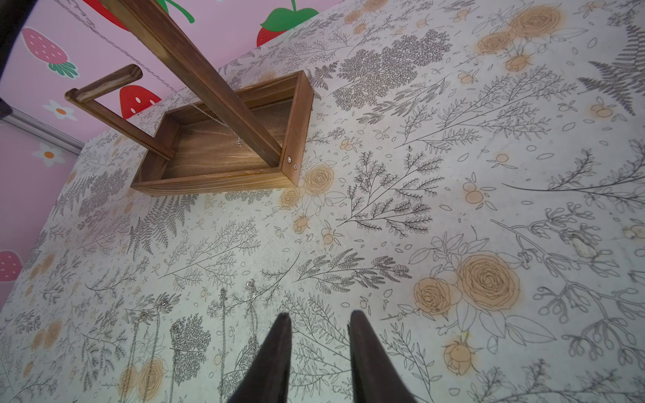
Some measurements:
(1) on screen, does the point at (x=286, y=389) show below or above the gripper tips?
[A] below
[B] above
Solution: A
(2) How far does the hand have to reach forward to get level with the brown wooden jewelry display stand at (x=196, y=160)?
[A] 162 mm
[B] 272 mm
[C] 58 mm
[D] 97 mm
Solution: B
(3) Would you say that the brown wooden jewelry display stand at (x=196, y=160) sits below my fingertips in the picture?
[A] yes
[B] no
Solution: B
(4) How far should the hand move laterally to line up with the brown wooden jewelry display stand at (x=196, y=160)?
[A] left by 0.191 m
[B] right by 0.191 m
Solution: A
